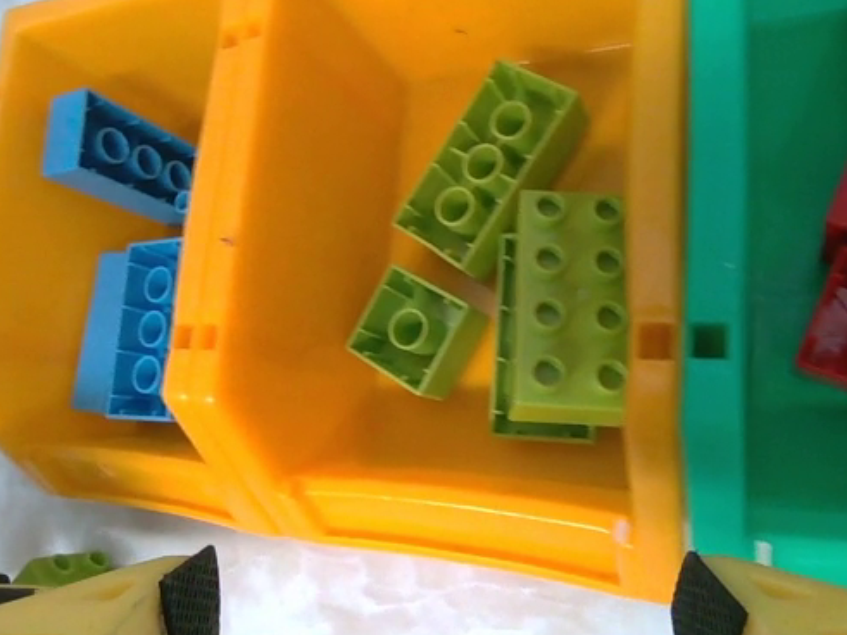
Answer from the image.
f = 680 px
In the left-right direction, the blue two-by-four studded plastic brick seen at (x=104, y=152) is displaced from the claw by 0.125 metres to the left.
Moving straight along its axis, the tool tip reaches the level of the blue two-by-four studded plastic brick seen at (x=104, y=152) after 0.188 metres.
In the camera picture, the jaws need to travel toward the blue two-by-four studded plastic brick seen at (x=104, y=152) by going up.
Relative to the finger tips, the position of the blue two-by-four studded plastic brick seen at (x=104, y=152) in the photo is higher.
